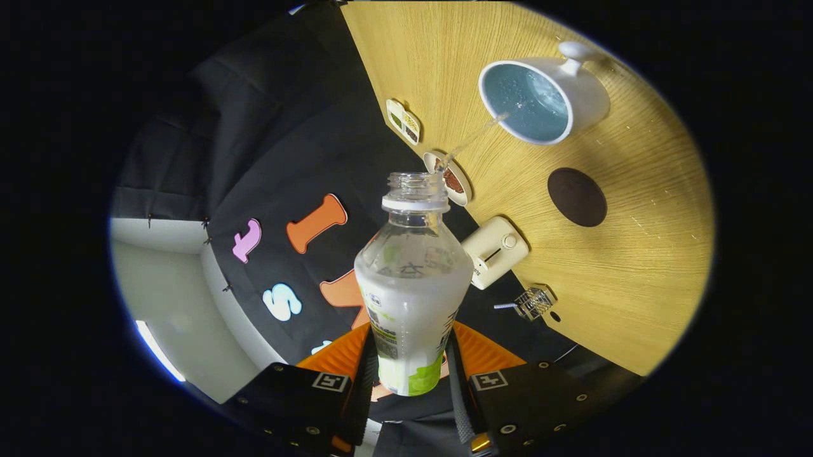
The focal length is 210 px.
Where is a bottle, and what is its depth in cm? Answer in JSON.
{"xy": [413, 265], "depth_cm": 8.7}
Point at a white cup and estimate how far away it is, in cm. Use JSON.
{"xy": [546, 124], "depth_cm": 11.8}
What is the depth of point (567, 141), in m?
0.167
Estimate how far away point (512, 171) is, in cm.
31.1
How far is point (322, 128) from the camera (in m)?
0.820
